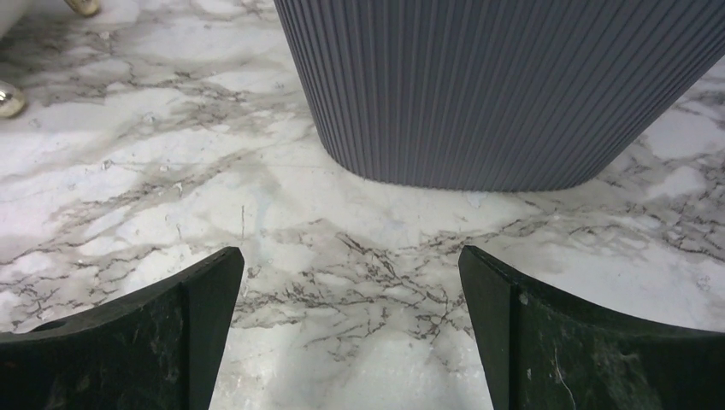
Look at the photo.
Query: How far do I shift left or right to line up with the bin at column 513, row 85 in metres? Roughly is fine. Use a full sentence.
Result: Taken left-right from the claw, the bin at column 513, row 85 is located 0.07 m to the right.
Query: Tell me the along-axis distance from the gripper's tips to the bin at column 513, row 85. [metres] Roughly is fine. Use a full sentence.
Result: Along the tool axis, the bin at column 513, row 85 sits beyond the tool tip by 0.05 m.
